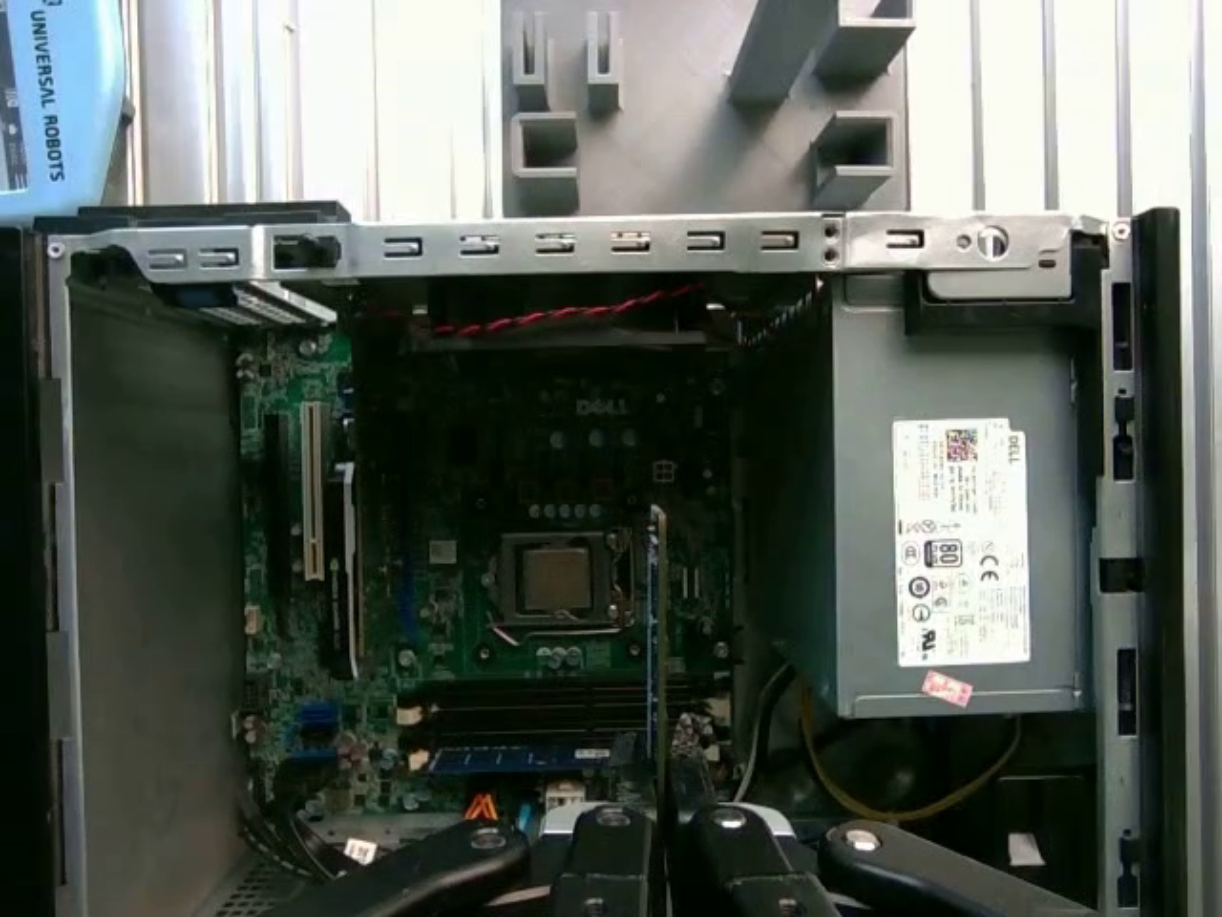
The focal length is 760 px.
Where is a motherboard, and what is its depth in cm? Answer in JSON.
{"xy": [464, 621], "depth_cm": 37.7}
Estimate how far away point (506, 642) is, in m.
0.377
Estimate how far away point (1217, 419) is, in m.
0.399
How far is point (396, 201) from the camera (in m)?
0.388
